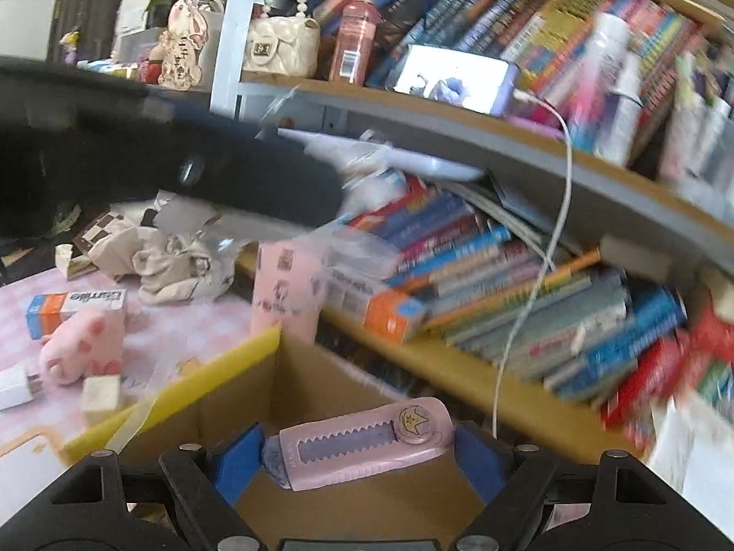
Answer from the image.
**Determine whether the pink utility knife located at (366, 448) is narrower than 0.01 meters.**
no

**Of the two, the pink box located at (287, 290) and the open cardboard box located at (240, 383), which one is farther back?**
the pink box

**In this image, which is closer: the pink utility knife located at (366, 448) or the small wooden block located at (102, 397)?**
the pink utility knife

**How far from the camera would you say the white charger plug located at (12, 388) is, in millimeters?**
320 millimeters

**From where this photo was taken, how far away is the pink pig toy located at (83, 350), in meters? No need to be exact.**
0.37 meters

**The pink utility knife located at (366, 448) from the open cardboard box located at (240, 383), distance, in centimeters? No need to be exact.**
22 centimeters

